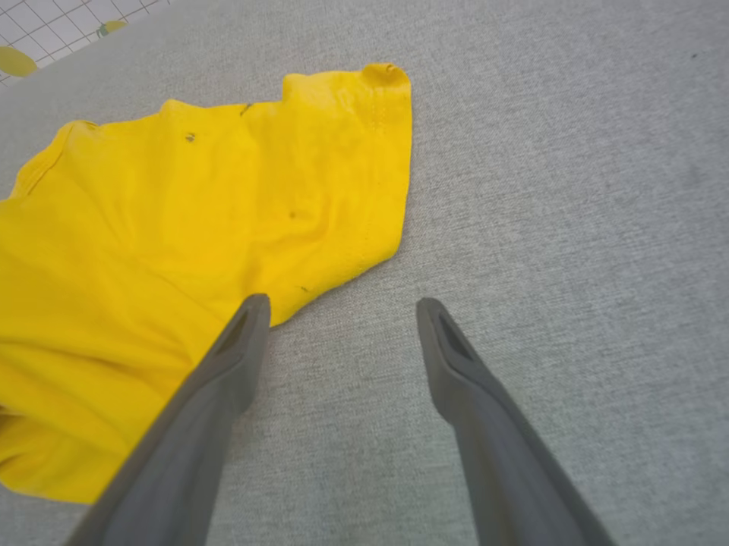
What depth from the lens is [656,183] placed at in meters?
0.15

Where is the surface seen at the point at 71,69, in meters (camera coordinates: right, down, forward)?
(-0.245, -0.172, 0.285)

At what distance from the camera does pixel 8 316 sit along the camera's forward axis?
4.93 inches

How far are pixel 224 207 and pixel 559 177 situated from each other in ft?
0.46

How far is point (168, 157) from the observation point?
0.580ft

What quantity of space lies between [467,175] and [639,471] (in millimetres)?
116

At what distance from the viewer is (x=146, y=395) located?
5.20 inches

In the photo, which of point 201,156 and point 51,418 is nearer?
point 51,418

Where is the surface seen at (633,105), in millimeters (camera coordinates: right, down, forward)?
(112, -70, 162)

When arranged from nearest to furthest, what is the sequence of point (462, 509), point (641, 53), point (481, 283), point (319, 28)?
point (462, 509)
point (481, 283)
point (641, 53)
point (319, 28)

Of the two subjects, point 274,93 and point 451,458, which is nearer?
point 451,458

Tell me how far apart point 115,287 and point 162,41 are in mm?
223

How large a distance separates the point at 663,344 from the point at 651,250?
3.3 centimetres

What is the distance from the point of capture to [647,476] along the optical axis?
4.58 inches

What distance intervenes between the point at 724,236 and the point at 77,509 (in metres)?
0.27

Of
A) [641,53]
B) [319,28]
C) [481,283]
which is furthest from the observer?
[319,28]

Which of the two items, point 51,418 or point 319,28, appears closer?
point 51,418

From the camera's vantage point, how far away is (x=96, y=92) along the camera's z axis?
252 mm

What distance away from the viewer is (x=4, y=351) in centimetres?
11.9

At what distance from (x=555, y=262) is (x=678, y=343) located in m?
0.04

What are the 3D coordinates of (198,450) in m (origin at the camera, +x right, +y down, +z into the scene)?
(-0.029, 0.031, 0.062)

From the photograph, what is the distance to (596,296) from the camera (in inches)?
5.34

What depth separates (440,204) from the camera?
0.16 metres
